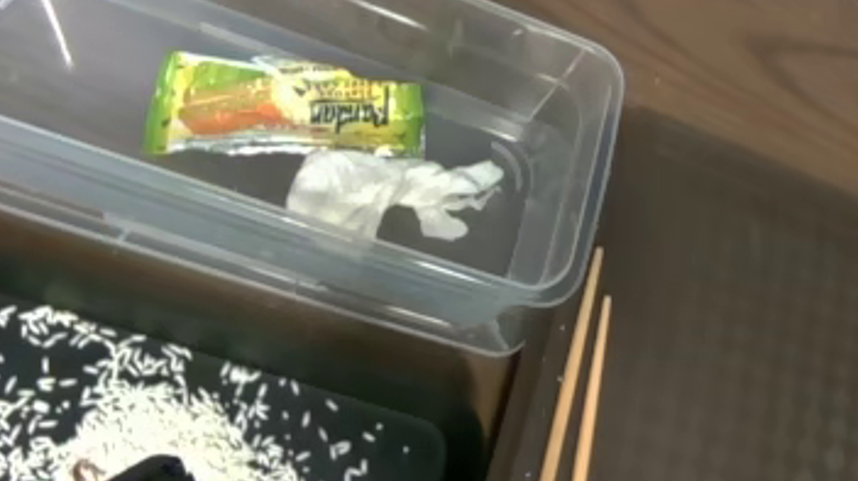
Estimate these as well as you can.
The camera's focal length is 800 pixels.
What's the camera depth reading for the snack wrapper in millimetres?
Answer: about 409mm
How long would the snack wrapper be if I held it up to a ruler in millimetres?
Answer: about 132mm
